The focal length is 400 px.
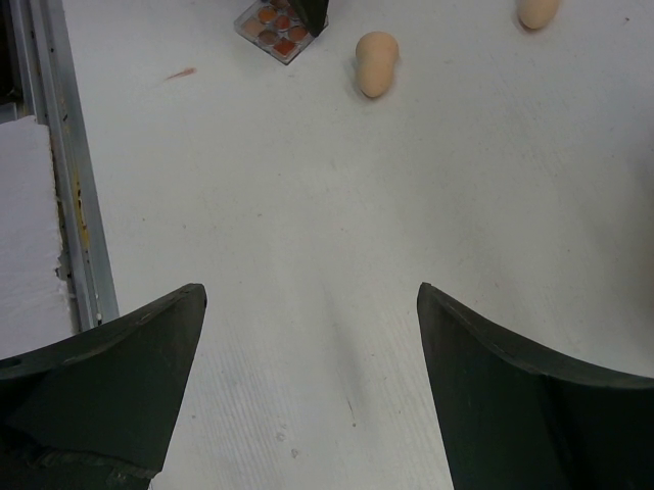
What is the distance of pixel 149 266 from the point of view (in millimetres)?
337

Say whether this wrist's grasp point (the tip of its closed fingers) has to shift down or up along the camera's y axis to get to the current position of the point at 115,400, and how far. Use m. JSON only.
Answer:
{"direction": "down", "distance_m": 0.017}

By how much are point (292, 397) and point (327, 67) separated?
0.30m

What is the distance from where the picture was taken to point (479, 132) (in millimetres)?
359

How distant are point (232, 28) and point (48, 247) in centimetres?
27.4

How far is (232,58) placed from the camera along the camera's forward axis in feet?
1.29

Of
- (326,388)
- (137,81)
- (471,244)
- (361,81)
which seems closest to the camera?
(326,388)

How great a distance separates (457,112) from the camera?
0.36m

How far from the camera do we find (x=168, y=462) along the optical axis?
0.29m

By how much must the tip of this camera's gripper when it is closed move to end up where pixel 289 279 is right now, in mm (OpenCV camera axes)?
(-25, 7, 179)

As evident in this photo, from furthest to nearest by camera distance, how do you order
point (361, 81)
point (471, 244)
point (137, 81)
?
point (137, 81) > point (361, 81) > point (471, 244)

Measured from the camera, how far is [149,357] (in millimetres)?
105

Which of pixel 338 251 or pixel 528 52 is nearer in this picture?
pixel 338 251

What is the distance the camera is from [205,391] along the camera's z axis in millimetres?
307

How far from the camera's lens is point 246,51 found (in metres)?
0.40

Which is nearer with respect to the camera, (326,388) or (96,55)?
(326,388)

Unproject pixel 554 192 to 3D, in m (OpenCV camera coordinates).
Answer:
(0.194, -0.050, 0.340)

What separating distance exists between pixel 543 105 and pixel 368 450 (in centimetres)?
33.4

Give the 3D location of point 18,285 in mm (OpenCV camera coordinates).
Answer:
(-261, 29, 335)

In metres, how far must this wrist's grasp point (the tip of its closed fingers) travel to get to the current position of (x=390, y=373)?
0.18

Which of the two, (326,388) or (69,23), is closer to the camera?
(326,388)

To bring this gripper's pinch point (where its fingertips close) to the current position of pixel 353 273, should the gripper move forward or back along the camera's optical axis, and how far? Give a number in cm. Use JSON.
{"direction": "forward", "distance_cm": 17.8}

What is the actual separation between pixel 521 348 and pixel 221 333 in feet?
0.88

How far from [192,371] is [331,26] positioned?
1.146ft

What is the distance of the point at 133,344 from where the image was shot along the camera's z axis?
96mm

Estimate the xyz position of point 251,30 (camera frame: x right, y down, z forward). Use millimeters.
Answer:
(-76, -222, 398)

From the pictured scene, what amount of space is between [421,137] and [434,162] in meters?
0.03
